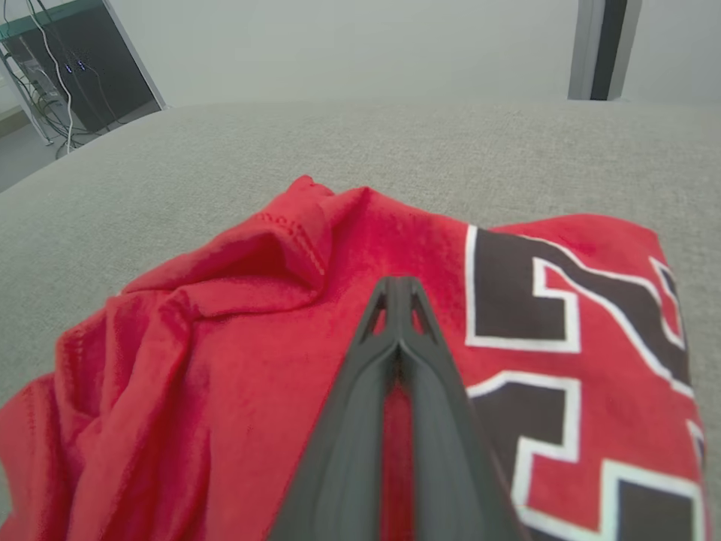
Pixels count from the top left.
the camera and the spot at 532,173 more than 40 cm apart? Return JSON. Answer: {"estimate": false}
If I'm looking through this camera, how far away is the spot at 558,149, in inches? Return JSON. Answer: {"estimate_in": 8.8}
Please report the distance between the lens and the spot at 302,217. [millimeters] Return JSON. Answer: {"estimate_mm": 128}
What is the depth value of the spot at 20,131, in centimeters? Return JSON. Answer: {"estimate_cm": 190.3}
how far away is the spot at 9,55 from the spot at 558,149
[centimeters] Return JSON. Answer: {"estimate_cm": 204.3}
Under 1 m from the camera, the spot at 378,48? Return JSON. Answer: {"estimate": true}
